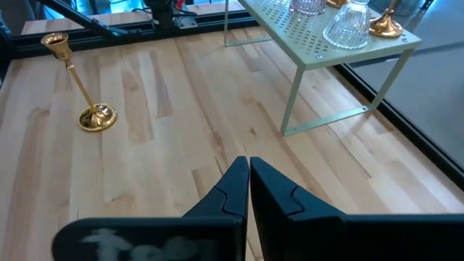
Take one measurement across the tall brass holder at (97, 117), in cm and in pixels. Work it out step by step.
True size ≈ 16.5 cm
Edge pixels: (55, 33), (103, 129)
Size in pixels = √((103 − 55)² + (129 − 33)²) = 107 px
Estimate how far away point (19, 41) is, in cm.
54.7
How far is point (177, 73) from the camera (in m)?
0.54
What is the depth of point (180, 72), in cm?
54.0
